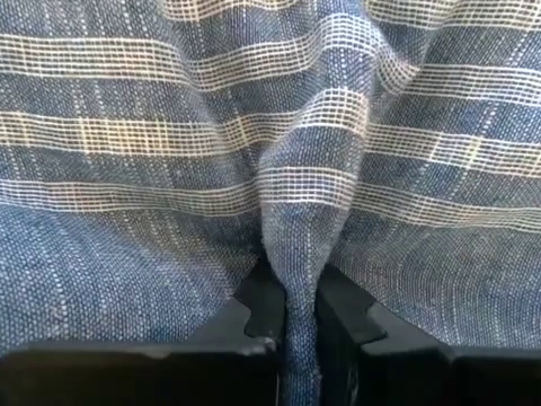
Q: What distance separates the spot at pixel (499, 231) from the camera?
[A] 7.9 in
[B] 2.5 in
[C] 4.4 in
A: [C] 4.4 in
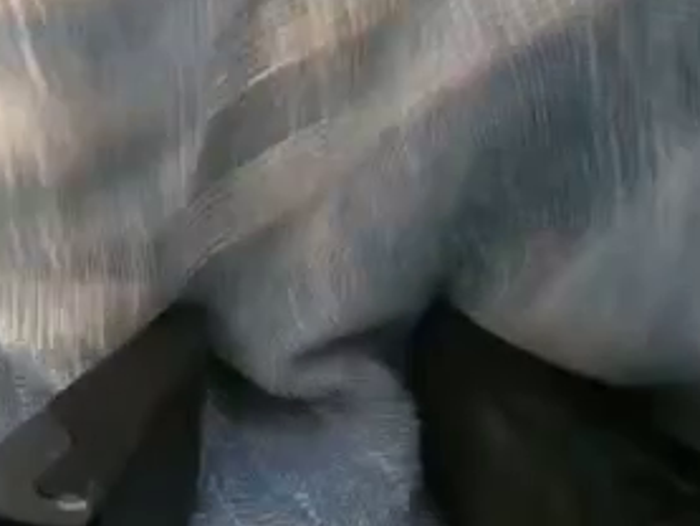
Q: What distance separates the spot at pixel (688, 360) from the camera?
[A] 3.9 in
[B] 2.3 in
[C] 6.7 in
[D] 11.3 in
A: [A] 3.9 in
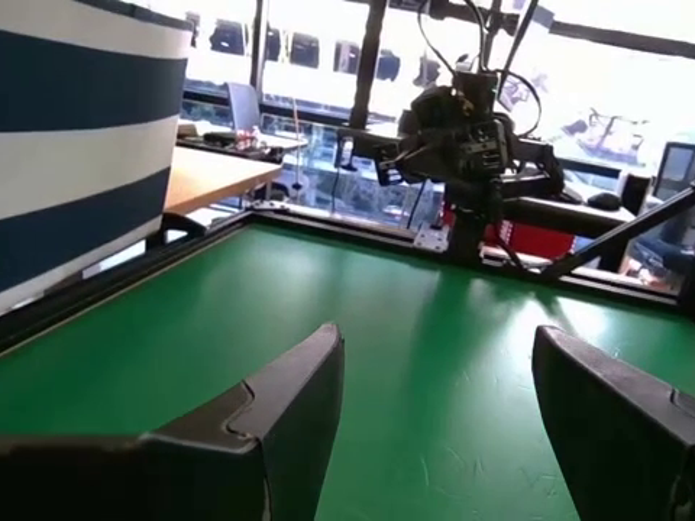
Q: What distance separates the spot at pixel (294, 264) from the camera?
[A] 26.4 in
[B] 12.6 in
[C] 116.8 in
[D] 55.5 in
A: [A] 26.4 in
